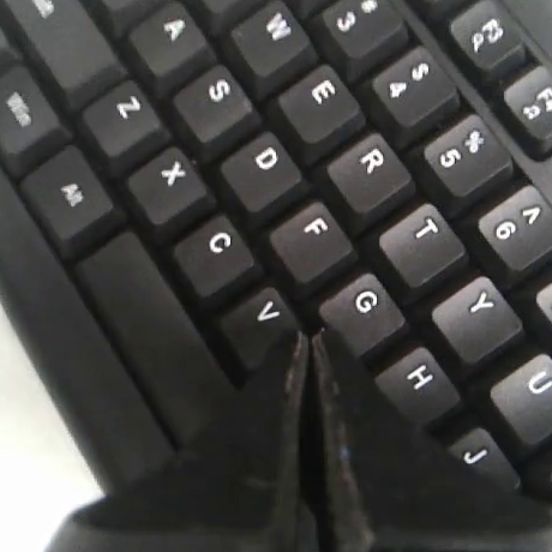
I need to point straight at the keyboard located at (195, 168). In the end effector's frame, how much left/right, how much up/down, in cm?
Left by 2.5 centimetres, then up by 4.2 centimetres
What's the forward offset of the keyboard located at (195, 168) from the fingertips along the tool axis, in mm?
Approximately 30 millimetres
